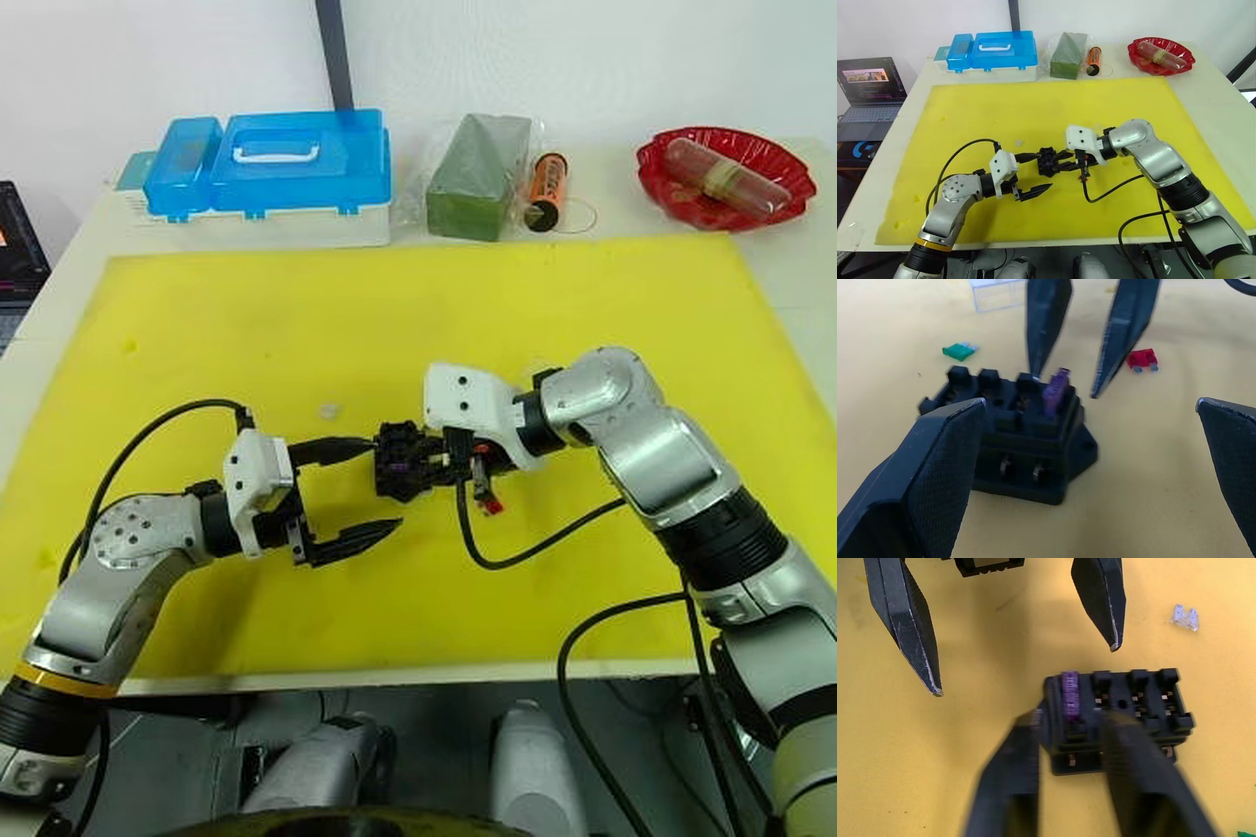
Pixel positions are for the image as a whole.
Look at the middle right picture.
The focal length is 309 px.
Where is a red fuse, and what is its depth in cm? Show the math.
Location: (1142, 359)
Opposite edges: (1141, 350), (1143, 370)
Apparent span = √((1143 - 1141)² + (370 - 350)²) = 20 px
Physical span ≈ 1.4 cm
Depth = focal length · physical span / apparent span = 309 · 1.4 / 20 = 21.6 cm
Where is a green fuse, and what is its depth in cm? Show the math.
Location: (958, 350)
Opposite edges: (943, 352), (975, 352)
Apparent span = 975 - 943 = 32 px
Physical span ≈ 2.4 cm
Depth = focal length · physical span / apparent span = 309 · 2.4 / 32 = 23.2 cm
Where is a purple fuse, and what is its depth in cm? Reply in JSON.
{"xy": [1058, 389], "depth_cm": 13.3}
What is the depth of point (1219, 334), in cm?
22.8
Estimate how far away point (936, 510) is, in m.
0.07
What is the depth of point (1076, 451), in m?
0.14
